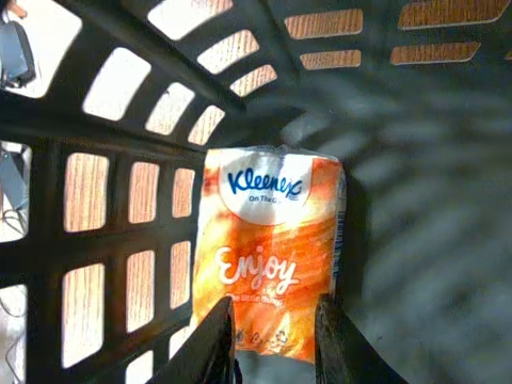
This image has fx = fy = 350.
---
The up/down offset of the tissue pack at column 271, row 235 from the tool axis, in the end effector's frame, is 0.6 centimeters up.
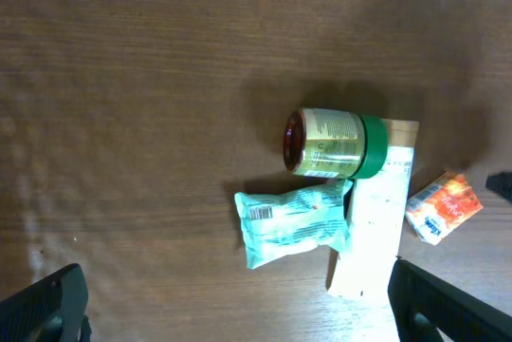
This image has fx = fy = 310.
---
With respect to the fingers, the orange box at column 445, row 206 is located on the right.
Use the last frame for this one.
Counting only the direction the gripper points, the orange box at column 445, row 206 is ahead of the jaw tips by 22.3 centimeters.
